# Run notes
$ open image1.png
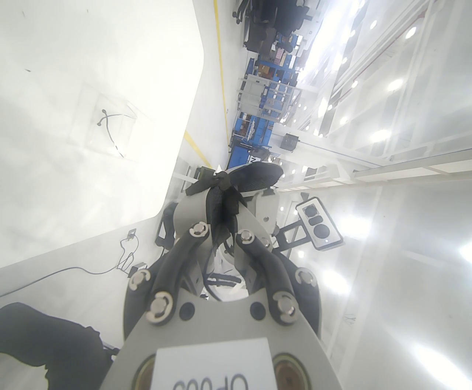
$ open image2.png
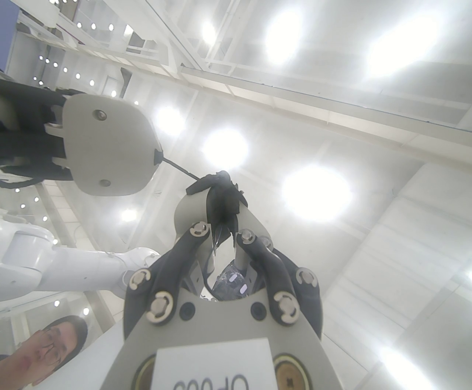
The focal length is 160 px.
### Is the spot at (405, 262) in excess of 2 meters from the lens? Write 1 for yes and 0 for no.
1

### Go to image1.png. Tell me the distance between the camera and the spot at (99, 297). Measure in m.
1.53 meters.

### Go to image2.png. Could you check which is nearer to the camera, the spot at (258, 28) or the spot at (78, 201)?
The spot at (258, 28).

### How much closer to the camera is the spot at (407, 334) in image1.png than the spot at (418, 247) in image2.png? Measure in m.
1.46 meters.

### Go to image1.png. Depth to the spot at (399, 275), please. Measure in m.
2.99 meters.

